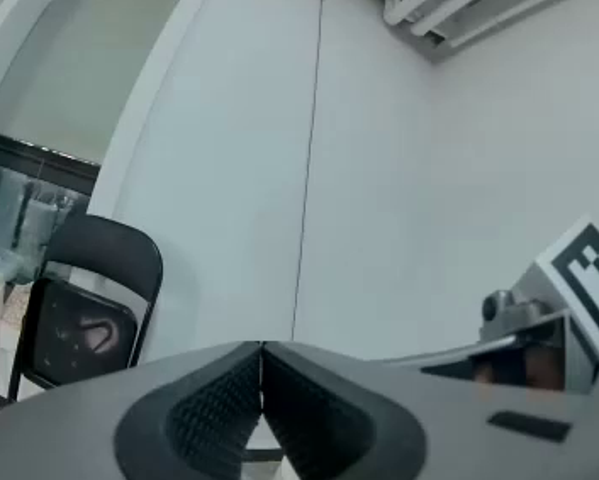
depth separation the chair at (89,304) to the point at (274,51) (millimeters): 338
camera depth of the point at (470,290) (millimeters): 1238
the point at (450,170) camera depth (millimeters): 1388
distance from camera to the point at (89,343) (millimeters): 658
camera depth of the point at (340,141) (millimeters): 1173
